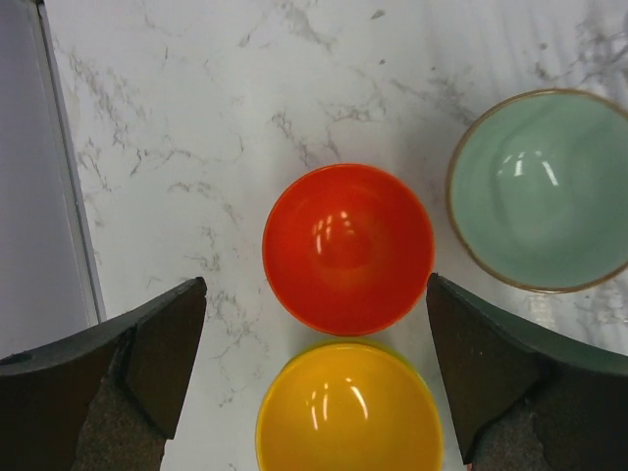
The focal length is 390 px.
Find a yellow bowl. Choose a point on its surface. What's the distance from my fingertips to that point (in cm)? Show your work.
Where the fingertips would meet: pixel (315, 284), depth: about 14.9 cm
Yellow bowl: pixel (347, 407), depth: about 26.4 cm
Ahead = object depth - fingertip depth = 26.4 - 14.9 = 11.5 cm
Right of the fingertips: about 2.1 cm
Down from the fingertips: about 9.9 cm
Total distance = sqrt(ahead^2 + right^2 + down^2) = sqrt(11.5^2 + 2.1^2 + 9.9^2) = 15.3 cm
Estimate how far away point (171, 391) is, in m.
0.114
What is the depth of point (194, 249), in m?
0.329
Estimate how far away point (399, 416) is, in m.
0.255
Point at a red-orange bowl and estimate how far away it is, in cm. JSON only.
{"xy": [347, 240], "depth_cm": 28.3}
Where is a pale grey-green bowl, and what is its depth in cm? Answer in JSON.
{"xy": [537, 177], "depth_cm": 28.3}
